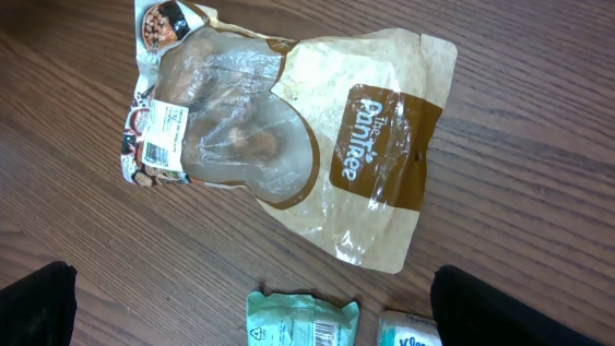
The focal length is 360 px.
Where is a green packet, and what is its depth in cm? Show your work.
Pixel: (295, 322)
Edges: (247, 320), (357, 320)
Size in pixels = 357 - 247 = 110 px
Physical size ≈ 7.8 cm
Distance from the camera = focal length * physical size / size in pixels = 360 * 7.8 / 110 = 25.5 cm
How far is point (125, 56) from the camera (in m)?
0.303
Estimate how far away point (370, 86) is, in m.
0.221
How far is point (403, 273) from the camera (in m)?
0.246
